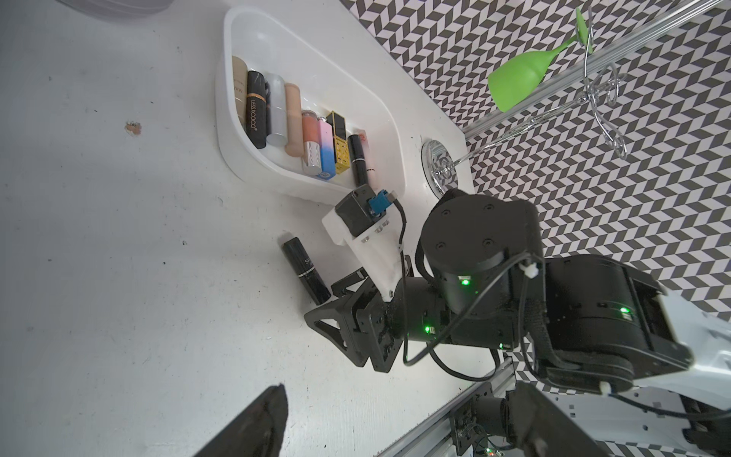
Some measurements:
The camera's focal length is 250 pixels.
Q: Could you work out how far sideways the hand has to go to line up with the tray @ 316,71?
1: right by 0.092 metres
2: left by 0.092 metres
A: 2
Q: How far must the end effector move forward until its tips are level with the tray @ 316,71?
1: 0.216 metres
2: 0.330 metres
3: 0.141 metres
A: 2
Q: Am I supposed to move up or down in my camera frame to point at the tray @ 316,71?
1: up
2: down
A: 1
